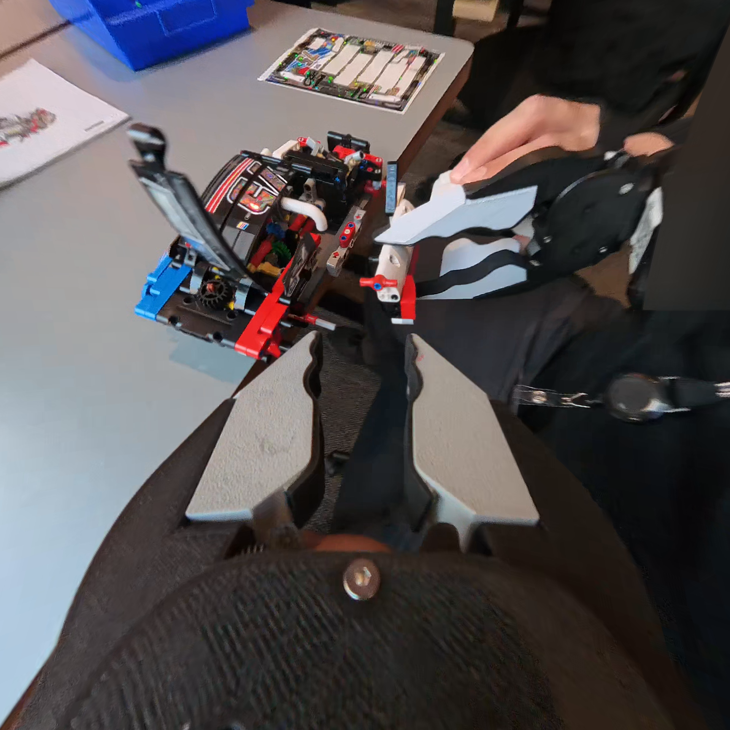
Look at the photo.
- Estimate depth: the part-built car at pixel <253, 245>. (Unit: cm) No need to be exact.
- 19 cm.
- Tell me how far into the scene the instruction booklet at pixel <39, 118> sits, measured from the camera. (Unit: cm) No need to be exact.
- 36 cm.
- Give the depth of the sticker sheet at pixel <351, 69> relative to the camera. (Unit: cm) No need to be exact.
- 40 cm.
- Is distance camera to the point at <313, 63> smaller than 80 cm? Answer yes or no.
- Yes.
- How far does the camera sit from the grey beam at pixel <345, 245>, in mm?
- 259 mm.
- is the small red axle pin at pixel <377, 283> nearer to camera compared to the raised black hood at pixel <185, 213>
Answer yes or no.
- No.
